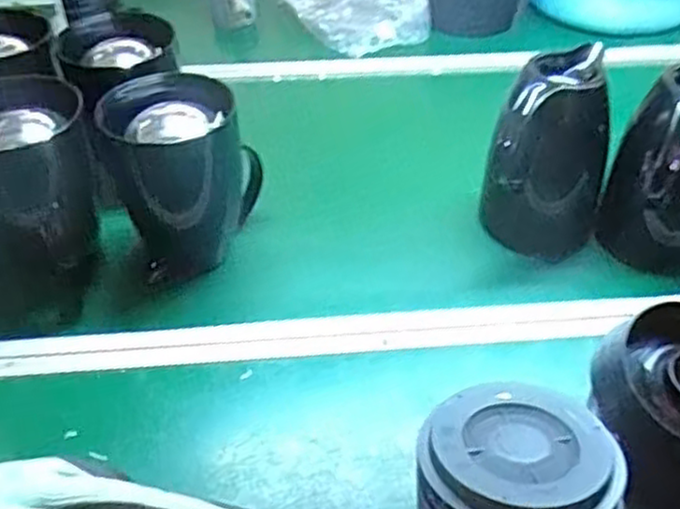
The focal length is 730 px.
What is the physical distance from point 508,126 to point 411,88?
0.40 m

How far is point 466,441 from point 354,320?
287 millimetres

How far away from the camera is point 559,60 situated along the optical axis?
0.75 metres

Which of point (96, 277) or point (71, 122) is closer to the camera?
point (71, 122)

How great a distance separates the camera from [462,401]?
19.31 inches

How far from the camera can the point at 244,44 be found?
126.7 centimetres

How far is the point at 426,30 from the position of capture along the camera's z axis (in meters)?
1.20

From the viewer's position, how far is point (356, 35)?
3.892ft

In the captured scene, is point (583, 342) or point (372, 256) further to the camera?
point (372, 256)

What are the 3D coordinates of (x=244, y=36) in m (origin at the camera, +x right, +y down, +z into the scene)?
(-0.163, -0.374, 1.255)

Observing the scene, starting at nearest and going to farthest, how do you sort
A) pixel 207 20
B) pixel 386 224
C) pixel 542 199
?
pixel 542 199 → pixel 386 224 → pixel 207 20

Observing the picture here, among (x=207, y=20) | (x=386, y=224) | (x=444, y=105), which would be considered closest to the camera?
(x=386, y=224)

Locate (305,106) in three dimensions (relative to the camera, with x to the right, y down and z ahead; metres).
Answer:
(-0.050, -0.213, 1.051)

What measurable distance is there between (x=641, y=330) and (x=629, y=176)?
0.27m

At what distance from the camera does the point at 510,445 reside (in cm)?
45.6

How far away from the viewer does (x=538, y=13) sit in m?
1.25

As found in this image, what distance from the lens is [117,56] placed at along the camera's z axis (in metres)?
0.82

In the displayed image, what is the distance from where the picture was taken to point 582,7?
125.1 cm

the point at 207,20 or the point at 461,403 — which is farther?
the point at 207,20

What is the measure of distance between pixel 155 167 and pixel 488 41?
0.75 metres

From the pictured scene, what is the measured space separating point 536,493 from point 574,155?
459 mm

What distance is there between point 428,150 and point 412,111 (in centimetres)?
9.4

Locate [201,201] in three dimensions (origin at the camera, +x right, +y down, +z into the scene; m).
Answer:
(-0.144, -0.055, 0.766)
